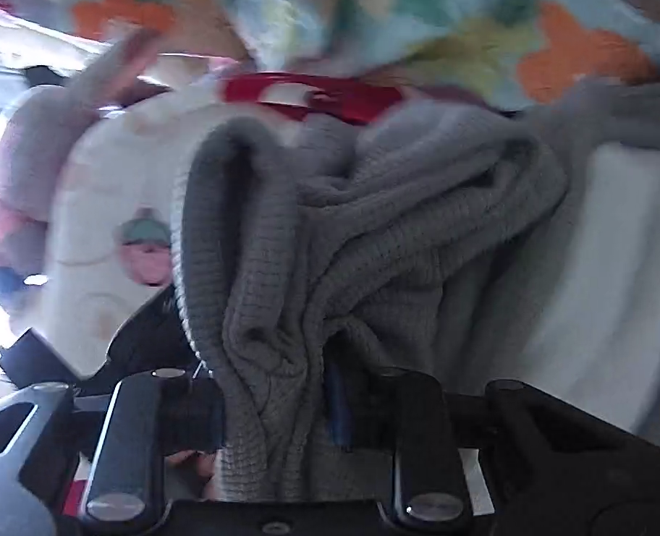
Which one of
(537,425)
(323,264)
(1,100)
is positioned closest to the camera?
(537,425)

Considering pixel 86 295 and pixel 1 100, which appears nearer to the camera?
pixel 86 295

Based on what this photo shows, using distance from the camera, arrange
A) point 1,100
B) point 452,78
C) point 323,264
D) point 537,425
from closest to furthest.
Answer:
point 537,425
point 323,264
point 452,78
point 1,100

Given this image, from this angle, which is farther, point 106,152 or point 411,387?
point 106,152

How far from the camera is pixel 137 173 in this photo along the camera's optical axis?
1.671 feet

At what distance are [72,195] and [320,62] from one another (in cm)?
29.4

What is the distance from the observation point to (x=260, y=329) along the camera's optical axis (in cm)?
10.6

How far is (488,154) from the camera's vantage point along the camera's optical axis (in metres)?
0.132

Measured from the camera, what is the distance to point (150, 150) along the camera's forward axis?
507mm

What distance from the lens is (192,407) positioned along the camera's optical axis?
9.5 cm

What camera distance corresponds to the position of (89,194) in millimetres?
516

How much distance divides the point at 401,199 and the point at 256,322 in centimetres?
4.4

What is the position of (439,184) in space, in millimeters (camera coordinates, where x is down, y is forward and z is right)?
(-20, 127, 26)

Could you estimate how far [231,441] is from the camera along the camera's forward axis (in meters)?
0.102

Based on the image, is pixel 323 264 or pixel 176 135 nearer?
pixel 323 264

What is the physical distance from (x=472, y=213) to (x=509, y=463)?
67 mm

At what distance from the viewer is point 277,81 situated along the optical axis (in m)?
0.473

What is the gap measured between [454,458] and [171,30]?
668 millimetres

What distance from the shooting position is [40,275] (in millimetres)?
661

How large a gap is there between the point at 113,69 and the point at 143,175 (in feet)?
0.642

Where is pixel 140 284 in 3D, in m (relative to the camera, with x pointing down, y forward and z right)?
(0.018, 0.524, -0.191)

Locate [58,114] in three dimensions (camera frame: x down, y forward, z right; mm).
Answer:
(-189, 592, -336)
